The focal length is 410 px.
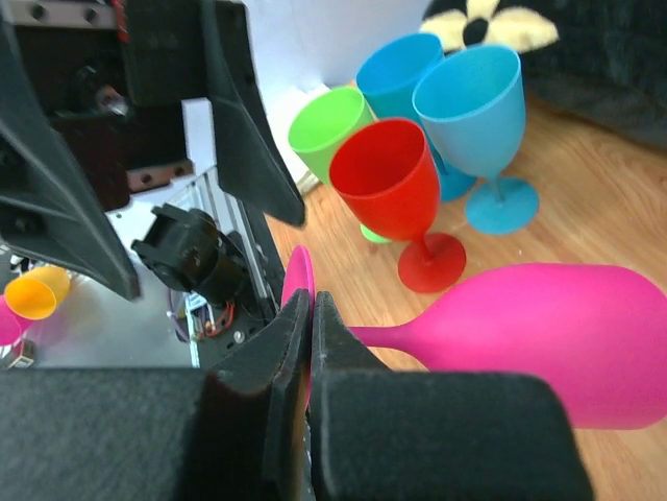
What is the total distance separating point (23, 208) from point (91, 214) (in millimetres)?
48

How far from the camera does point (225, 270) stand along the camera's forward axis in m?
0.510

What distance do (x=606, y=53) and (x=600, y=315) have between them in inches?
10.10

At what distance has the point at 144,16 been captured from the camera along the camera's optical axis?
18.1 cm

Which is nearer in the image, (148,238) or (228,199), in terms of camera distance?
(148,238)

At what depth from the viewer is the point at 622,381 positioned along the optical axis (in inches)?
6.45

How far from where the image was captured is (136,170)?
0.209m

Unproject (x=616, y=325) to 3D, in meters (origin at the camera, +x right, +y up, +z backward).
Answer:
(0.119, -0.032, -0.167)

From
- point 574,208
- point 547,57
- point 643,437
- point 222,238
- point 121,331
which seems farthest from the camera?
point 121,331

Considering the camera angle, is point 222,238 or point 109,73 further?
point 222,238

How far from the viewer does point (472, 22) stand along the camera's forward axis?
0.403 m

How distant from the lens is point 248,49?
0.686 ft

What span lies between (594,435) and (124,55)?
386 mm

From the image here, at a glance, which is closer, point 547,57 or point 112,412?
point 112,412

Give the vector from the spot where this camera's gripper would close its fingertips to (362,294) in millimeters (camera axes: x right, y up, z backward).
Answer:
(42, -34, -311)

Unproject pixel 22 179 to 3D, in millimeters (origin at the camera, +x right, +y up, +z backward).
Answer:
(-124, 28, -161)

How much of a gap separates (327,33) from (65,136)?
60.3 cm

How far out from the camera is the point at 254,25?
637mm

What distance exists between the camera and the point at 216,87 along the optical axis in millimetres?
211

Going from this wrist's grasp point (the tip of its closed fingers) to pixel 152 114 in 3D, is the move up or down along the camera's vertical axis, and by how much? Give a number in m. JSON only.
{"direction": "up", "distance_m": 0.088}

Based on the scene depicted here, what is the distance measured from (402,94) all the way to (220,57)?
201 mm

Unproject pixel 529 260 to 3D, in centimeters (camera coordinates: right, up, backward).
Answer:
(19.2, -1.2, -38.8)

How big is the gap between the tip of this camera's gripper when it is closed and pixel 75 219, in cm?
9.4

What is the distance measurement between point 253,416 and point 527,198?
1.443ft

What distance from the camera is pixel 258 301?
0.529 m

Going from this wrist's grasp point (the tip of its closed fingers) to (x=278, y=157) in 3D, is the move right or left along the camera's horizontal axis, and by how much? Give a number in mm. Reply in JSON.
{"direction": "left", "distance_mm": 19}

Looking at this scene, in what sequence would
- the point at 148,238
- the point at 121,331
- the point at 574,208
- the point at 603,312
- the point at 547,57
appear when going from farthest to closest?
the point at 121,331 > the point at 148,238 > the point at 574,208 > the point at 547,57 > the point at 603,312
